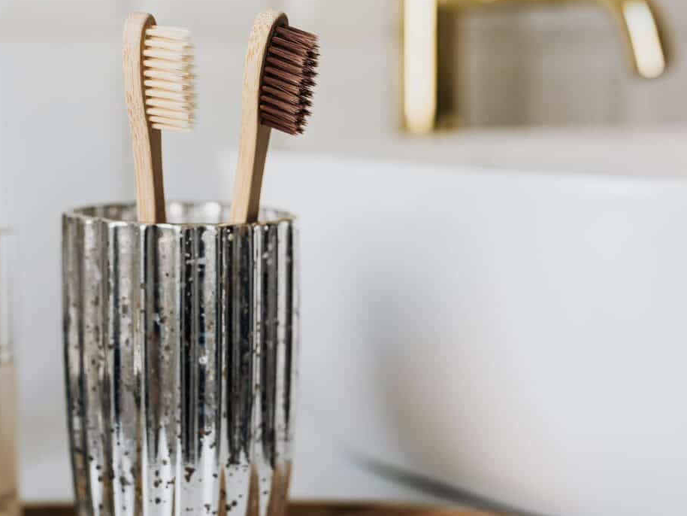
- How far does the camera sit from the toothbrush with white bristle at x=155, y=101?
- That's 44.5 cm.
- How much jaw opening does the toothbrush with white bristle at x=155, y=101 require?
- It measures about 1.8 cm.
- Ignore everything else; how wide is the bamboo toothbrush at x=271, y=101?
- It measures about 1.8 cm.
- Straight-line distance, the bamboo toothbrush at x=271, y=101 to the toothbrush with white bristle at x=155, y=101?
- 3.0 cm
